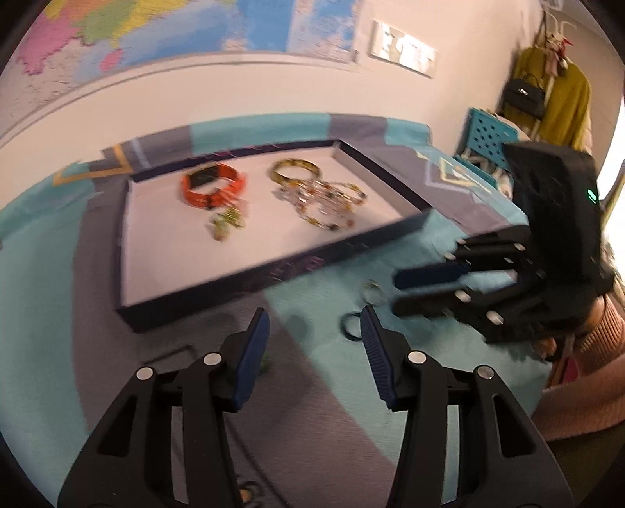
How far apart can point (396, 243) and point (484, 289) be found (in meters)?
0.11

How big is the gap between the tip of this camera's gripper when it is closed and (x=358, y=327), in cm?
4.9

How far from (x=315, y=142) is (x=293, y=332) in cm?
26.7

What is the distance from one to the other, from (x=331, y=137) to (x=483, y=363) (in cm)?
43.9

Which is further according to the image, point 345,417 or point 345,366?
point 345,366

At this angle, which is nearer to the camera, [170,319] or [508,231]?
[170,319]

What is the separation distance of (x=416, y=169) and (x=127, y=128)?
18.69 inches

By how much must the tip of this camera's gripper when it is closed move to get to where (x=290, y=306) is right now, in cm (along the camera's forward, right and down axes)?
(3.6, -1.7, 0.4)

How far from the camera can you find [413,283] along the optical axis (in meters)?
0.17

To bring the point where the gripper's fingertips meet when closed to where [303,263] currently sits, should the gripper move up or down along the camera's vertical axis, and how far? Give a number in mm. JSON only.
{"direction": "up", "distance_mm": 26}

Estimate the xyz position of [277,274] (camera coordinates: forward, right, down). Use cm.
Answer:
(16.7, -2.5, 1.6)

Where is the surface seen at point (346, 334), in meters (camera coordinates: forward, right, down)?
(0.157, 0.022, 0.057)

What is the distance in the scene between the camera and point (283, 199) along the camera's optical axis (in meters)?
0.25

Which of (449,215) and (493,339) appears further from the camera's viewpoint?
(449,215)

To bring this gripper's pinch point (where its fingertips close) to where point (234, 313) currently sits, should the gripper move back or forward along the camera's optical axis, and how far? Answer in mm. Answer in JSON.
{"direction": "forward", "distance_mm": 25}

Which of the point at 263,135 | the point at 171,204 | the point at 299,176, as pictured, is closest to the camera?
the point at 171,204

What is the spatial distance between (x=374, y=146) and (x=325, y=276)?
33.3 centimetres

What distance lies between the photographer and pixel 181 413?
9.9 cm

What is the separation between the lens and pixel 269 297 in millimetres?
169

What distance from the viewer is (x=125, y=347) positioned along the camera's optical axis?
4.57 inches

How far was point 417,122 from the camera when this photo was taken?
0.55 meters

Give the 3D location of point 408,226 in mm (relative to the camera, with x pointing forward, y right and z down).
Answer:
(228, 95, -26)

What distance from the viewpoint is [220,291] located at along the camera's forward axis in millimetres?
146

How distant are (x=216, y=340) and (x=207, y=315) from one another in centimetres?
2.0

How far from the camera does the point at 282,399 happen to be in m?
0.12

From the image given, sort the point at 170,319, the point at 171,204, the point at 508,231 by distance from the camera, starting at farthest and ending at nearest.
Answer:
the point at 171,204 → the point at 508,231 → the point at 170,319

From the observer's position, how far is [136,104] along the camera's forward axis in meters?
0.22
